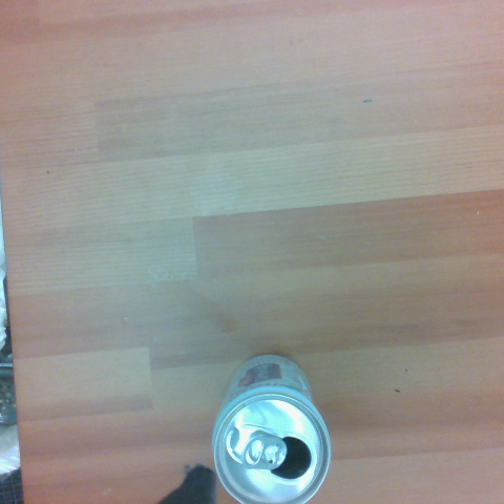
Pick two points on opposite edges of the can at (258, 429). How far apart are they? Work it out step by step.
Physical span ≈ 5.2 cm
Endpoints: (214, 429), (326, 429)
Apparent span = 326 − 214 = 112 px
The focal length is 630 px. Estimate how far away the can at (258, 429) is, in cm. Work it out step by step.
Distance from the camera = focal length × physical span / apparent span = 630 × 5.2 / 112 = 29.2 cm
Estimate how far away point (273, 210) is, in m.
0.443
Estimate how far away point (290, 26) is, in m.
0.447
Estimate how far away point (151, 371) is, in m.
0.442
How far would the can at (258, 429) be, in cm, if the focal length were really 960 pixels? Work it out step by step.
Distance from the camera = focal length × physical span / apparent span = 960 × 5.2 / 112 = 44.6 cm
